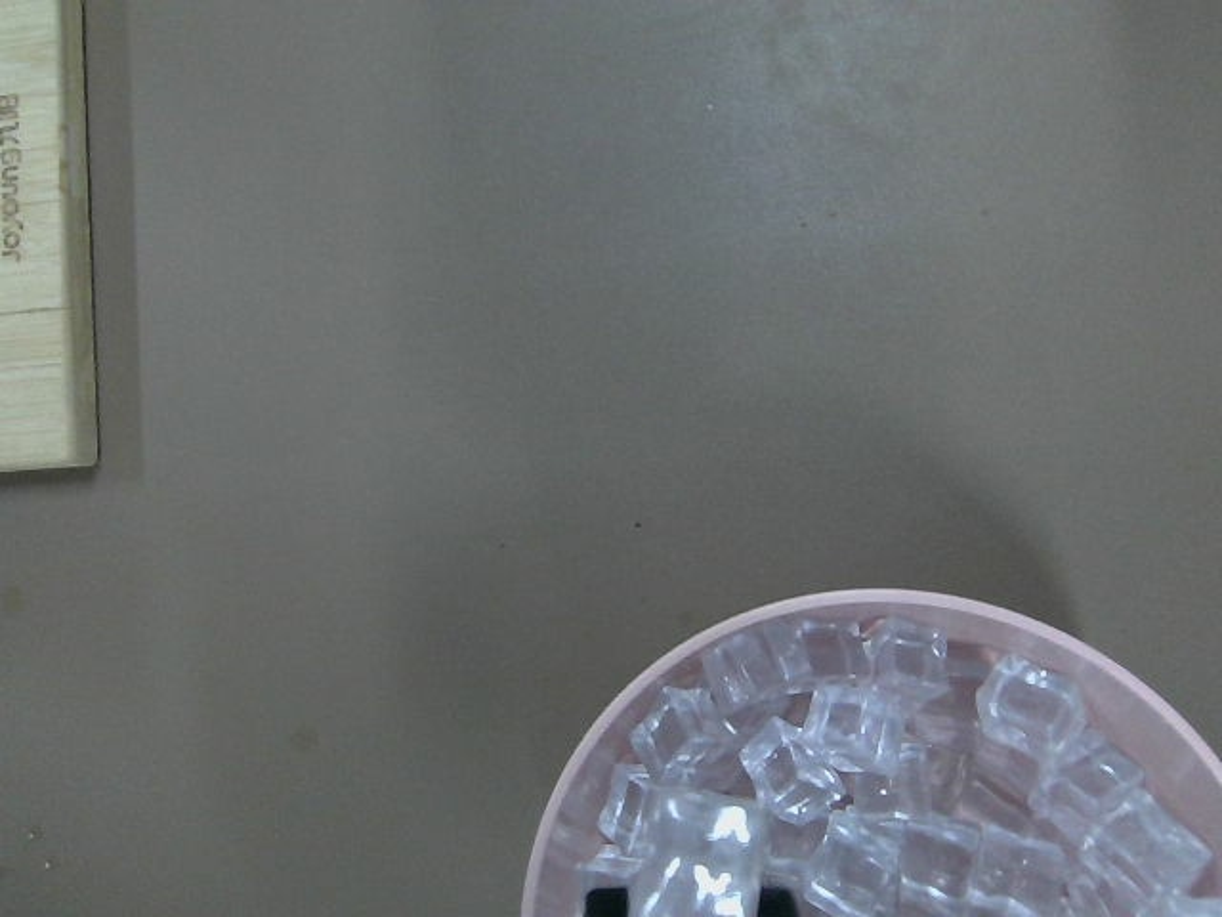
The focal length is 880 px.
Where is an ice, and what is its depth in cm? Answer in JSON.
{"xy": [799, 788], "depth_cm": 28.1}
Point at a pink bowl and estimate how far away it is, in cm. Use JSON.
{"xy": [1131, 715], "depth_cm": 24.0}
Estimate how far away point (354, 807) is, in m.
0.36
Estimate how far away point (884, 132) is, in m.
0.33
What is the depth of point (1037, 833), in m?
0.28
